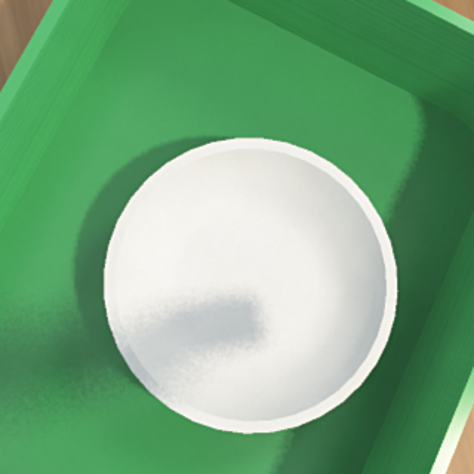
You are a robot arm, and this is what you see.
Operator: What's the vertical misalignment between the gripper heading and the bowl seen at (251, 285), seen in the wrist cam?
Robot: Up: 0.3 cm
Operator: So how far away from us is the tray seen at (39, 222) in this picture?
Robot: 17.9 cm
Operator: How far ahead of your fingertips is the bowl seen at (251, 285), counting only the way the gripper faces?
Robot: 7.2 cm
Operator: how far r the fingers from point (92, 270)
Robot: 8.3 cm
